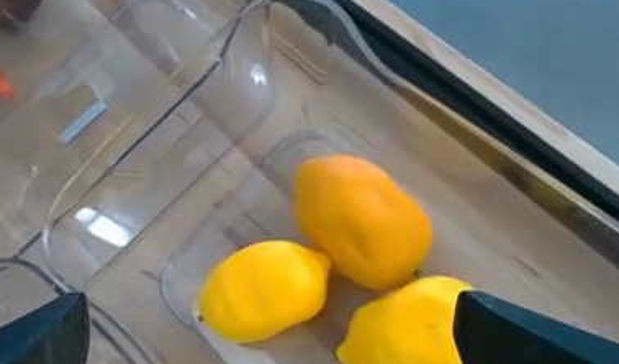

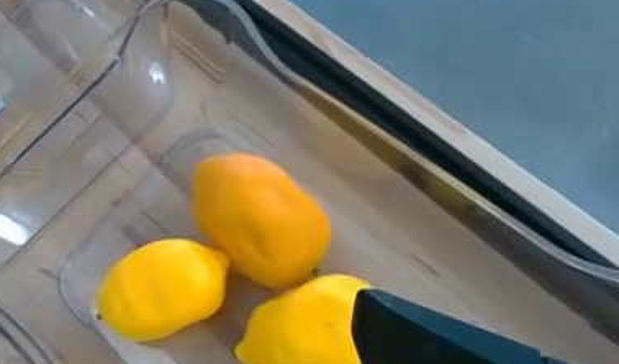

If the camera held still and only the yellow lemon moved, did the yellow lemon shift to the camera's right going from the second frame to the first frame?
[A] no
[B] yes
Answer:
[B]
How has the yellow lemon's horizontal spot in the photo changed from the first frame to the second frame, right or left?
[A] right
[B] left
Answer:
[B]
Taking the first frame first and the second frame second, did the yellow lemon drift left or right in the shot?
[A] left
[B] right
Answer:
[A]
